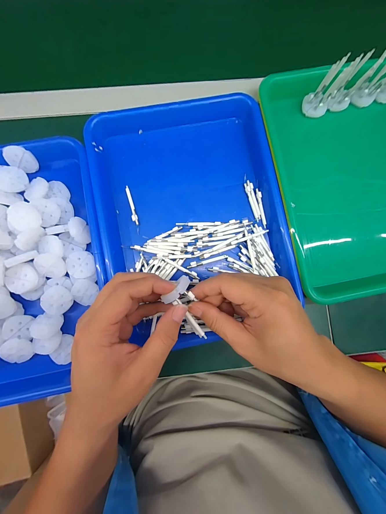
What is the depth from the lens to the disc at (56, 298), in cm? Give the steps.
Edges: (40, 300), (73, 300)
Real span across the line of sight: about 4.4 cm
Span in the image = 73 - 40 = 33 px
Focal length: about 200 px
Distance = focal length * real span / span in the image = 200 * 4.4 / 33 = 26.7 cm
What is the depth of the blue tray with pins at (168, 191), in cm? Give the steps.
Edges: (93, 197), (281, 197)
Real span across the line of sight: about 26.8 cm
Span in the image = 281 - 93 = 188 px
Distance = focal length * real span / span in the image = 200 * 26.8 / 188 = 28.5 cm
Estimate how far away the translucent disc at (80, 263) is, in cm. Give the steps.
Edges: (65, 264), (95, 264)
Real span across the line of sight: about 3.9 cm
Span in the image = 95 - 65 = 30 px
Distance = focal length * real span / span in the image = 200 * 3.9 / 30 = 26.0 cm
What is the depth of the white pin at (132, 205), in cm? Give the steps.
Edges: (125, 185), (137, 226)
Real span across the line of sight: about 6.1 cm
Span in the image = sqrt((137 - 125)^2 + (226 - 185)^2) = 43 px
Distance = focal length * real span / span in the image = 200 * 6.1 / 43 = 28.4 cm
